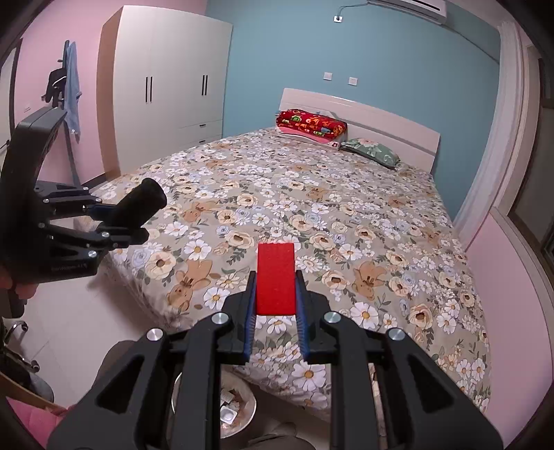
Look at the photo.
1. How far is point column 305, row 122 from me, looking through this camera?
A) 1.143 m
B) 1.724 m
B)
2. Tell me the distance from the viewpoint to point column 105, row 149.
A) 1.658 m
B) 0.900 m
A)
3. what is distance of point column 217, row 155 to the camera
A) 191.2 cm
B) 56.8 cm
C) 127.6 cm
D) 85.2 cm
C)
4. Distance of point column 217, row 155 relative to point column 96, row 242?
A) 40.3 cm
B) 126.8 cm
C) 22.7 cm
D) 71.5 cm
B)
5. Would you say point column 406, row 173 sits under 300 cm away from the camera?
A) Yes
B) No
A)
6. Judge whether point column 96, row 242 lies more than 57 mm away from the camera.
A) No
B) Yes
B)
